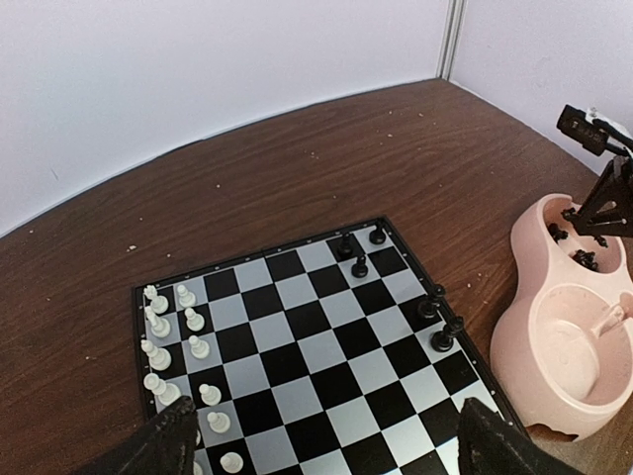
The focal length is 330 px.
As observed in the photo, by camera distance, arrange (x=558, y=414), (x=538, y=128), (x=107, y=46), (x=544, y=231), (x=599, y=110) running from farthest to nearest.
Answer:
(x=538, y=128)
(x=599, y=110)
(x=107, y=46)
(x=544, y=231)
(x=558, y=414)

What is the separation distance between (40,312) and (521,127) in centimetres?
85.5

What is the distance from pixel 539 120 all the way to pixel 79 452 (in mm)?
927

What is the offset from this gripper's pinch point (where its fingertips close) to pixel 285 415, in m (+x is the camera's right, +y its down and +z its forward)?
(-0.031, 0.073, 0.134)

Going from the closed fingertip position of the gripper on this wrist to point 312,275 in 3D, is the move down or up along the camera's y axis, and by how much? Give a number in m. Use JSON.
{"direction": "up", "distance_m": 0.026}

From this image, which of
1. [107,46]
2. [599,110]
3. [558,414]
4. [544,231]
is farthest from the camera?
[599,110]

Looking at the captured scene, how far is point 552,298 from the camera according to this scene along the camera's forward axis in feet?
0.880

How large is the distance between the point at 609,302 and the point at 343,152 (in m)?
0.396

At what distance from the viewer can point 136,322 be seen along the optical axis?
0.895 feet

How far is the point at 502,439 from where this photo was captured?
65 mm

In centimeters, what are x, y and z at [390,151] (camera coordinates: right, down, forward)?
(9.7, -14.3, 48.0)

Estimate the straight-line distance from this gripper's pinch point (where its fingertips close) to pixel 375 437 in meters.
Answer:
0.155

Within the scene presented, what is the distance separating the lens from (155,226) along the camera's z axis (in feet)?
1.227

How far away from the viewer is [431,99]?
2.044ft

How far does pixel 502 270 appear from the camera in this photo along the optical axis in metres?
0.339

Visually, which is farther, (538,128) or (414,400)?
(538,128)

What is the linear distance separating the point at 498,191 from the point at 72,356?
0.566 metres

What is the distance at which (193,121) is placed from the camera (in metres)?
0.503

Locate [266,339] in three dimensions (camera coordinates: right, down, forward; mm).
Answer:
(-49, 77, 268)

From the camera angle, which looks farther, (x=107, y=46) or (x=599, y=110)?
(x=599, y=110)

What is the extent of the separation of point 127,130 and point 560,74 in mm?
820

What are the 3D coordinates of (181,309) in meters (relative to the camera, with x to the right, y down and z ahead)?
(-0.132, 0.057, 0.283)

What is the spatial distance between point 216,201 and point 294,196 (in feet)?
0.326

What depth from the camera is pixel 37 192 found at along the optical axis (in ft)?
1.293

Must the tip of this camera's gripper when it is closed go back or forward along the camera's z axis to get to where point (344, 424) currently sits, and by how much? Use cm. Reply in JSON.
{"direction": "forward", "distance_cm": 13.1}

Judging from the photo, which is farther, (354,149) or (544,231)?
(354,149)

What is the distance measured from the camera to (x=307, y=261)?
0.322 meters
